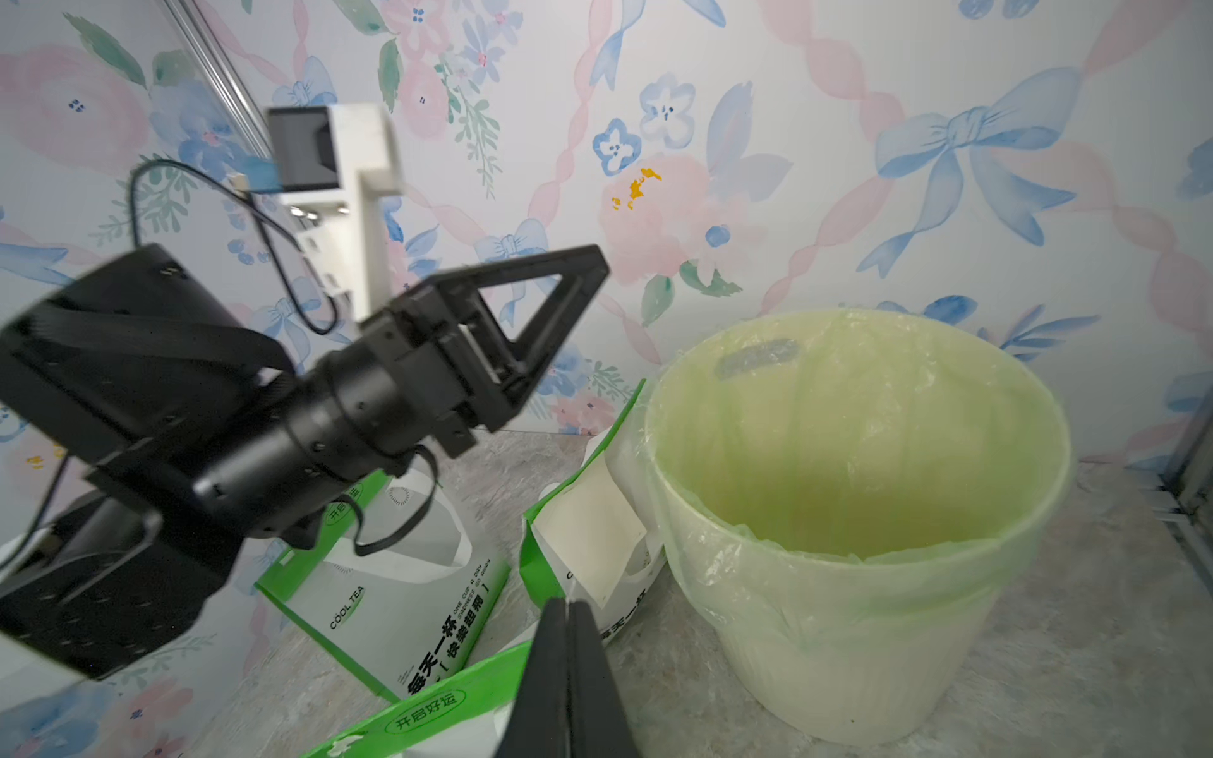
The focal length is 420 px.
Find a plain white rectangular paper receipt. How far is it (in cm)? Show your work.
Position in the image: (587, 522)
Endpoints: (563, 562), (631, 505)
Size in pixels = √((631 - 563)² + (562 - 505)²) = 89 px
True size ≈ 9.0 cm
Depth = focal length × true size / size in pixels = 420 × 9.0 / 89 = 42.5 cm
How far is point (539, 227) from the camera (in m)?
0.65
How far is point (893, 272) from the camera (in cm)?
50.6
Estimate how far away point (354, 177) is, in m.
0.17
